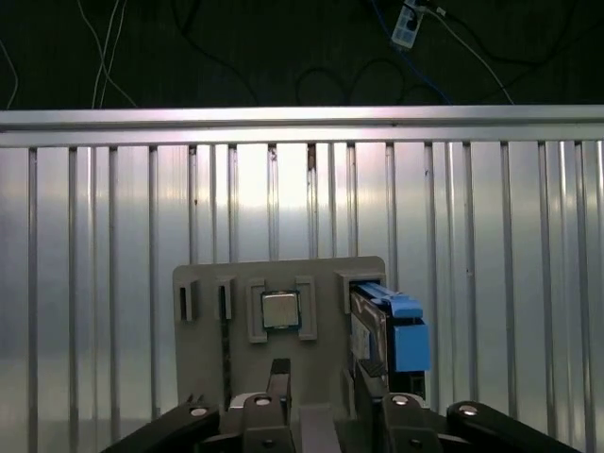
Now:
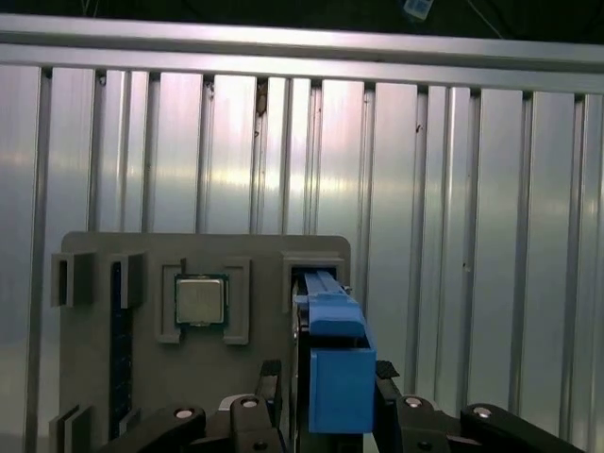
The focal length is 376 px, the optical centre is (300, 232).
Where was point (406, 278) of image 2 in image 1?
[426, 284]
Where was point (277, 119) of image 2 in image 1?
[324, 172]
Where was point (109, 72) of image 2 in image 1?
[199, 146]
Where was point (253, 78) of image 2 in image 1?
[304, 144]
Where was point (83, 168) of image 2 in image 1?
[184, 217]
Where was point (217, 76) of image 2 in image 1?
[278, 145]
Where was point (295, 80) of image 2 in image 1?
[335, 144]
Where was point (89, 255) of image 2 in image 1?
[195, 282]
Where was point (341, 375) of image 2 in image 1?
[409, 338]
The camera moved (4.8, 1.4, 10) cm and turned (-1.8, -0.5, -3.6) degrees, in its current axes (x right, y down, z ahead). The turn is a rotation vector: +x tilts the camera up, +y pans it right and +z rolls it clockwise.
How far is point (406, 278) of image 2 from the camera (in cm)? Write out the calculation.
Same point in image 1: (426, 284)
Lens distortion: small
With the camera's turn undone = (426, 284) rotated by (1.8, 0.5, 3.6) degrees = (426, 280)
Disparity in x = 426 - 406 = 20 px
Pixels from centre = 426 - 300 = 126 px
Depth = (focal length * move right - pixels from centre * move ahead) / disparity = (376 * 4.8 - 126 * 10) / 20 = (1804.8 - 1260) / 20 = 544.8 / 20 = 27.2 cm
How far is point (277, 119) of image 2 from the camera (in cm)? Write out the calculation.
Same point in image 1: (324, 172)
Lens distortion: small
With the camera's turn undone = (324, 172) rotated by (1.8, 0.5, 3.6) degrees = (332, 162)
Disparity in x = 332 - 277 = 55 px
Pixels from centre = 332 - 300 = 32 px
Depth = (focal length * move right - pixels from centre * move ahead) / disparity = (376 * 4.8 - 32 * 10) / 55 = (1804.8 - 320) / 55 = 1484.8 / 55 = 27.0 cm
